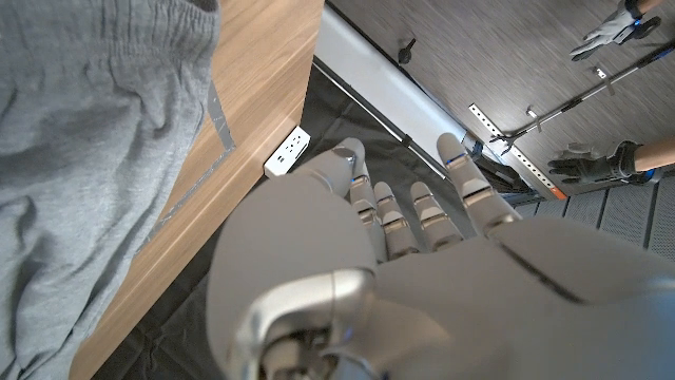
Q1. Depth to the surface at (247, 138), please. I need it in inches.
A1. About 16.4 inches.

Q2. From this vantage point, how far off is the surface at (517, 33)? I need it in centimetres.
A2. About 101.7 centimetres from the camera.

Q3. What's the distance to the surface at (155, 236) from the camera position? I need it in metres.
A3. Approximately 0.346 metres.

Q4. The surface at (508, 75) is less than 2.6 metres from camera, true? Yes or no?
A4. Yes

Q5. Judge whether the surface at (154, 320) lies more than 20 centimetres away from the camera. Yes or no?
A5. Yes

